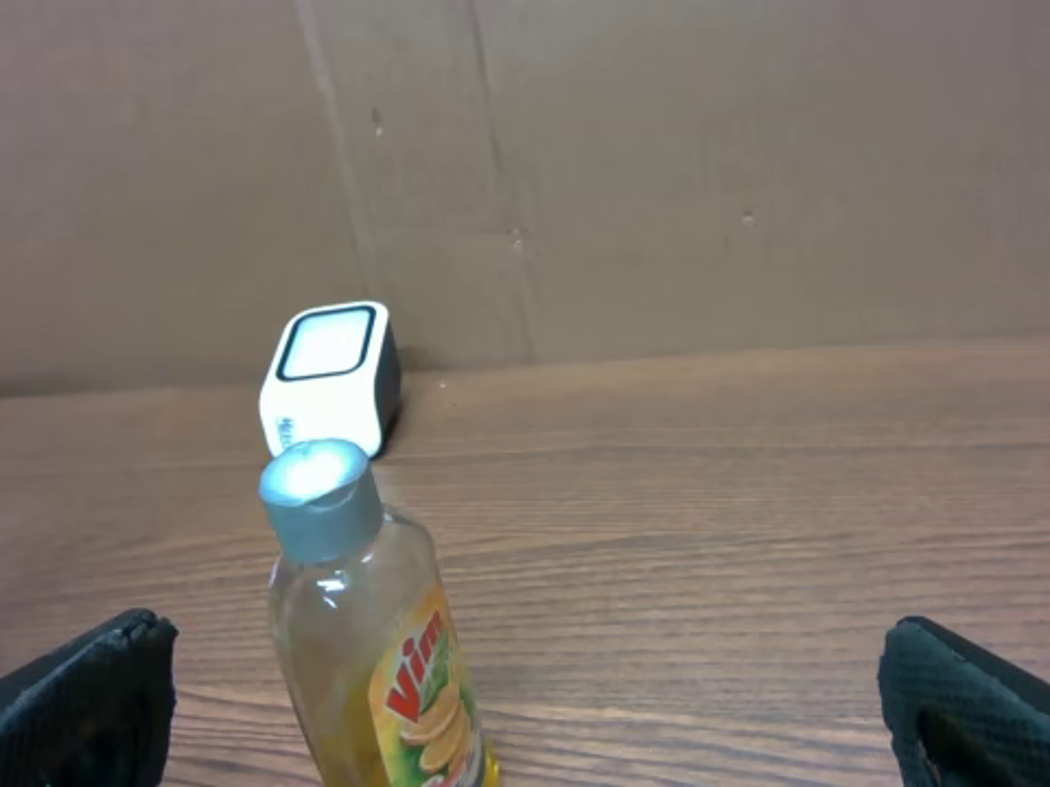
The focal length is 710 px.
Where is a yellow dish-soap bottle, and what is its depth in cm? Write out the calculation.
Pixel: (362, 619)
Edge pixels: (276, 650), (444, 601)
Size in pixels = sqrt((444 - 276)^2 + (650 - 601)^2) = 175 px
Real size: about 5.3 cm
Depth = focal length * real size / size in pixels = 710 * 5.3 / 175 = 21.5 cm
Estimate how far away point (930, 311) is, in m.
0.57
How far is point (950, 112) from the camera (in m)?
0.50
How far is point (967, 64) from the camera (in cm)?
48.9
